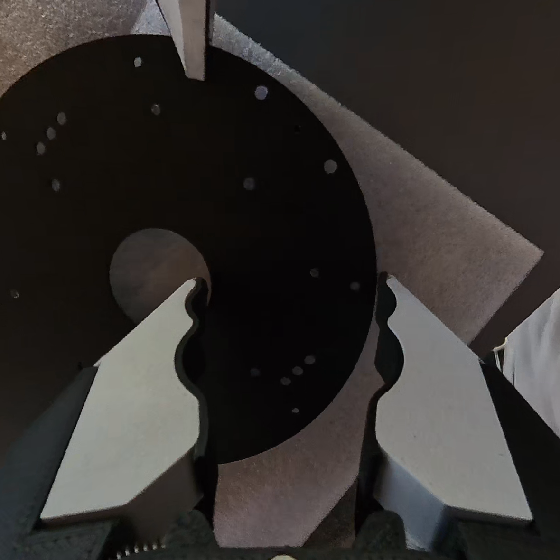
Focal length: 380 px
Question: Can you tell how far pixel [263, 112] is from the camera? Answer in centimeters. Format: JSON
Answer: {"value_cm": 13.7}

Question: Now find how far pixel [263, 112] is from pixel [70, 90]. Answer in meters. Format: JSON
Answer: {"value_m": 0.068}

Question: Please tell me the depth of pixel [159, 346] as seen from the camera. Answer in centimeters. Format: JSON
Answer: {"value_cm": 9.8}

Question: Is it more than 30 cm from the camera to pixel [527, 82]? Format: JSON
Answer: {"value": false}

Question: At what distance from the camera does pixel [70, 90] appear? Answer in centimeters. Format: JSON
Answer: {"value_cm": 14.4}

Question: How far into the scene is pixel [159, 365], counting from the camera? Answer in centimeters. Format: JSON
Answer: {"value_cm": 9.1}

